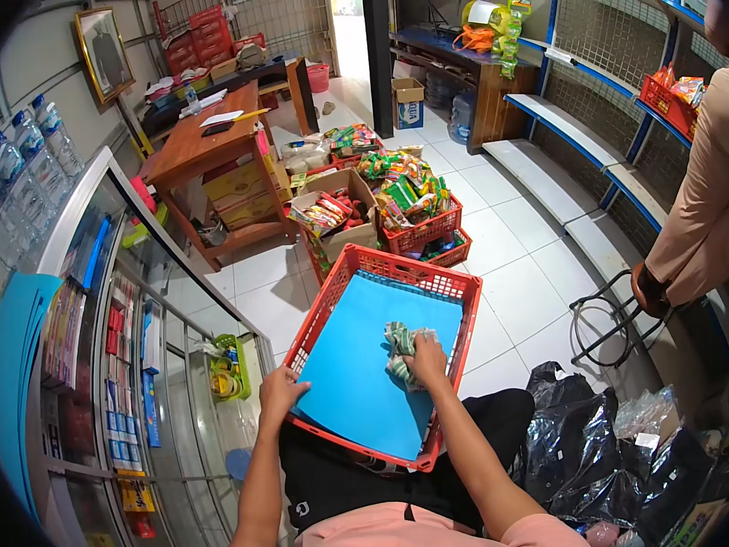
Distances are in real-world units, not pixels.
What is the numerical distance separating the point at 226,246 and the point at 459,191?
1.480m

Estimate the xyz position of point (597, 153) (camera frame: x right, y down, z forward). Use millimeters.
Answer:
(1244, -629, 1004)

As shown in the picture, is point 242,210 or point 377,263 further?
point 242,210

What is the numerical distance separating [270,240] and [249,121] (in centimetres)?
73.1

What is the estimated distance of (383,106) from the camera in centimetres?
184.3

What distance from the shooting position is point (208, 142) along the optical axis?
3.270 ft

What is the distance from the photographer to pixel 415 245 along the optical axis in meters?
1.217

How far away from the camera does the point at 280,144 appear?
2087 mm

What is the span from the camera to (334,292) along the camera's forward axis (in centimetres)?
71.5

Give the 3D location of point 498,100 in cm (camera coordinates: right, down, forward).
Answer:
(94.6, -122.5, 154.8)

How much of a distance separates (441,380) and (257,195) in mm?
1233

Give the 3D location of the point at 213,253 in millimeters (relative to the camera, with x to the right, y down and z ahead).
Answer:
(-880, -108, 1463)

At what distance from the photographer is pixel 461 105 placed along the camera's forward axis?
5.453 ft

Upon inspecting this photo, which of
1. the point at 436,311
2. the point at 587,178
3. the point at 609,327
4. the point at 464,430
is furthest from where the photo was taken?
the point at 587,178

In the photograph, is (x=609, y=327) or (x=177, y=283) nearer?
(x=609, y=327)

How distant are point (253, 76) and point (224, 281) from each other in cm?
167.8

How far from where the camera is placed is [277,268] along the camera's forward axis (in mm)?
1515

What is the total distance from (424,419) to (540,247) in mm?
1293

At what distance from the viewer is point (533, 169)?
1.556 metres

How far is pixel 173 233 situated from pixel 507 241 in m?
2.131

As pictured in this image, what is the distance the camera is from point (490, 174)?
1771 mm

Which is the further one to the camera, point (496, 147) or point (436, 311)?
point (496, 147)

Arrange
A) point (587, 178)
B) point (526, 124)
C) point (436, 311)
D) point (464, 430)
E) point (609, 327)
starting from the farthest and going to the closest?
1. point (526, 124)
2. point (587, 178)
3. point (609, 327)
4. point (436, 311)
5. point (464, 430)
